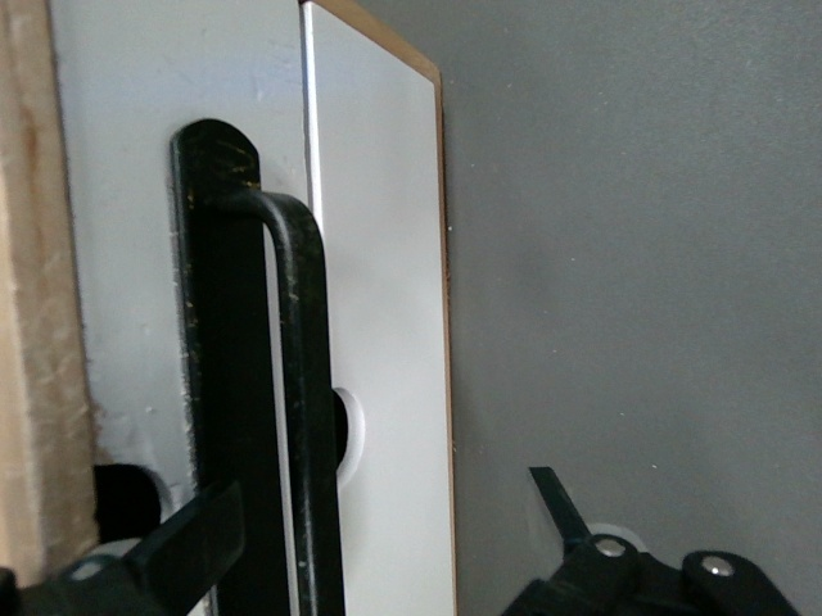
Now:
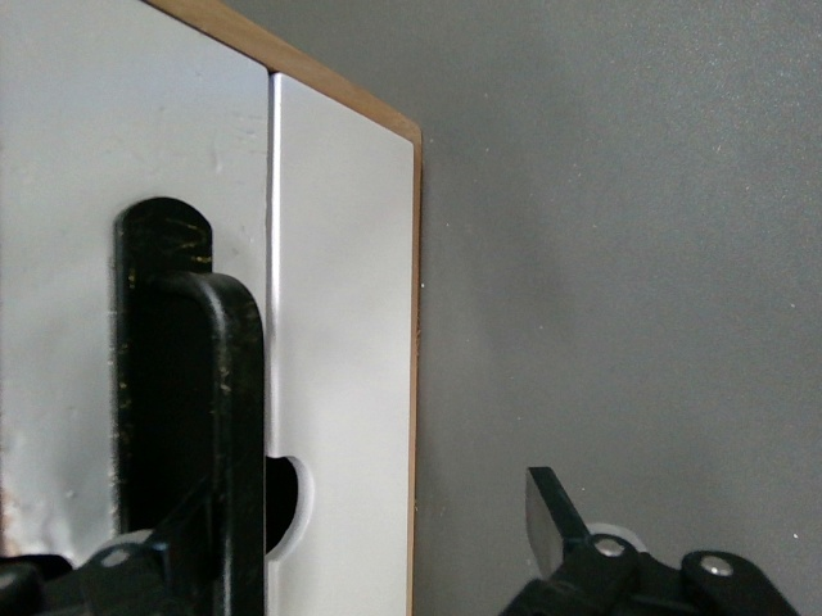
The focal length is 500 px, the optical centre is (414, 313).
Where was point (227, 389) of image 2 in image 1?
[296, 298]
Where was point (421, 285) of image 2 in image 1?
[449, 228]
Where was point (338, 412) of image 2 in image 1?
[381, 349]
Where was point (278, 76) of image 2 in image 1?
[308, 5]
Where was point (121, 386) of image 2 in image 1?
[188, 306]
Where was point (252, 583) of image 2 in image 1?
[327, 491]
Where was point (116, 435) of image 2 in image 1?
[185, 355]
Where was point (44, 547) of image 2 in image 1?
[131, 458]
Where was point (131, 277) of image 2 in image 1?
[190, 197]
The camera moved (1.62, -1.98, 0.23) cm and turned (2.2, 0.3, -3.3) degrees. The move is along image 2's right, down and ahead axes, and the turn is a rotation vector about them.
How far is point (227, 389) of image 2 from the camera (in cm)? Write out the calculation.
Same point in image 1: (296, 298)
Lens distortion: small
Corrected for the turn = (296, 298) rotated by (-2.2, -0.3, 3.3) degrees = (294, 310)
Disparity in y = 310 - 389 = -79 px
Pixels from centre = 310 - 313 = -3 px
Depth = (focal length * move down - pixels from centre * move ahead) / disparity = (500 * (-1.98) - (-3) * 0.23) / (-79) = (-990 - (-0.69)) / (-79) = -989.31 / (-79) = 12.5 cm
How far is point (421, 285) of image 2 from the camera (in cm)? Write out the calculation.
Same point in image 1: (449, 228)
Lens distortion: small
Corrected for the turn = (449, 228) rotated by (-2.2, -0.3, 3.3) degrees = (450, 250)
Disparity in y = 250 - 285 = -35 px
Pixels from centre = 250 - 313 = -63 px
Depth = (focal length * move down - pixels from centre * move ahead) / disparity = (500 * (-1.98) - (-63) * 0.23) / (-35) = (-990 - (-14.49)) / (-35) = -975.51 / (-35) = 27.9 cm
